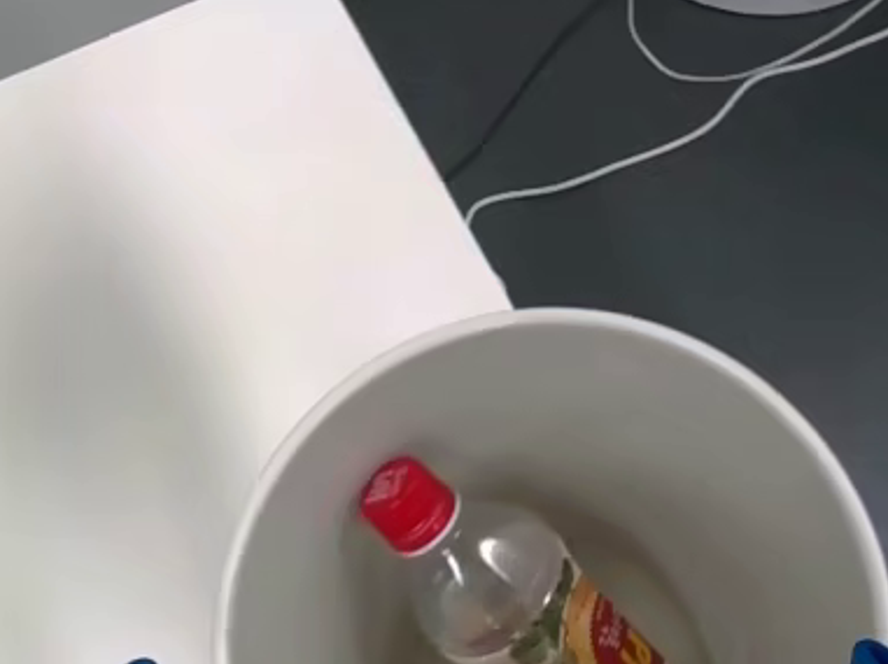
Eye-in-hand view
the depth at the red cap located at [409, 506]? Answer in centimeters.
34.5
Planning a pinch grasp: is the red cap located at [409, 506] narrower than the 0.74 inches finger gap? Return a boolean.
False
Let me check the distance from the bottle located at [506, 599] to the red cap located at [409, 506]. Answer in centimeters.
5.3
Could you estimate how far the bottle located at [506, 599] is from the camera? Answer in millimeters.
355
